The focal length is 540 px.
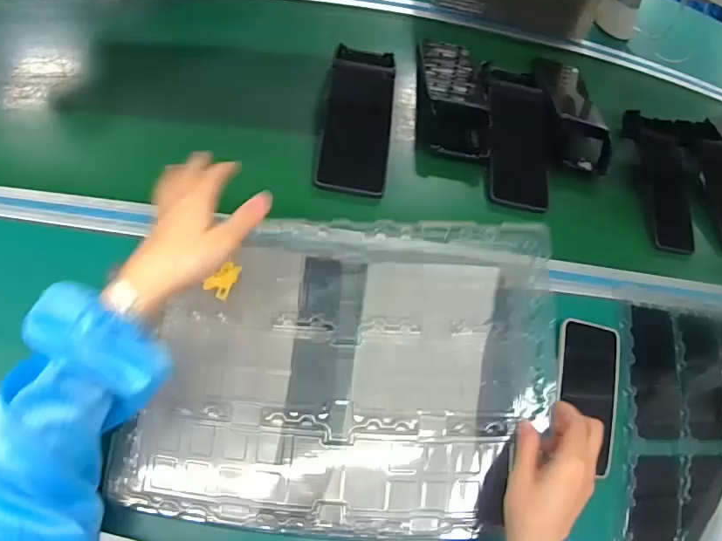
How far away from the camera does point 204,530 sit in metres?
0.513

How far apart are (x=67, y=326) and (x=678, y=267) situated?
27.28 inches

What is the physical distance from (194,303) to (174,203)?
0.364 ft

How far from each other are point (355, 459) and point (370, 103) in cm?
40.6

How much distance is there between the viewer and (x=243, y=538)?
524mm

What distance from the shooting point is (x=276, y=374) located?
1.506 ft

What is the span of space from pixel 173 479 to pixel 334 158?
0.383 meters

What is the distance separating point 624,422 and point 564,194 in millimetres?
285

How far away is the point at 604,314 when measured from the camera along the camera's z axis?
0.573m

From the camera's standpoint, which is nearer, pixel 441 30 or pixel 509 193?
pixel 509 193

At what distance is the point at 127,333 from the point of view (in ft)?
1.108

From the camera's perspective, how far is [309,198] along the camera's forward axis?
58.6cm

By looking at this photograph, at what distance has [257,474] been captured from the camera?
41.5cm

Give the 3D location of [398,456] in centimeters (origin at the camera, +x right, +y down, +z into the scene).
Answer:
(3.6, 15.5, 43.2)

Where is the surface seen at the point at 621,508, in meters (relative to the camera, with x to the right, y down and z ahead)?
(0.283, 0.242, 0.472)

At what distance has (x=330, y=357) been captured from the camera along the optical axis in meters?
0.481

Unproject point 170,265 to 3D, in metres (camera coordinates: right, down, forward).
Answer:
(-0.131, -0.003, 0.356)

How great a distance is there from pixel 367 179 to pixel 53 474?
0.436 m

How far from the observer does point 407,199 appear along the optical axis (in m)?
0.611
